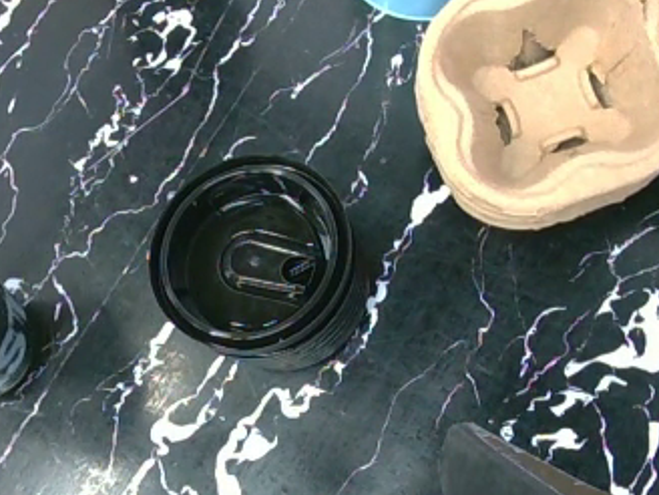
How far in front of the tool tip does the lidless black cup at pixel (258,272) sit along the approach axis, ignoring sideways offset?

It's 0.169 m.

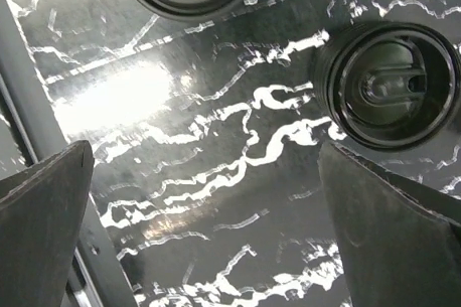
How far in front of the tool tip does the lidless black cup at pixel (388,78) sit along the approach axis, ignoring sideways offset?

It's 0.110 m.

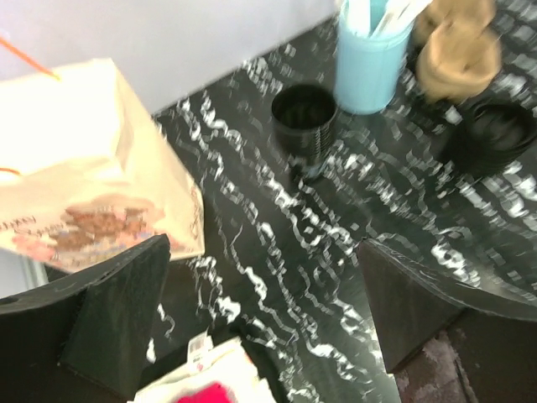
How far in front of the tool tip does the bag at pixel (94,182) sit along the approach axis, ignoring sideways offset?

It's 0.134 m.

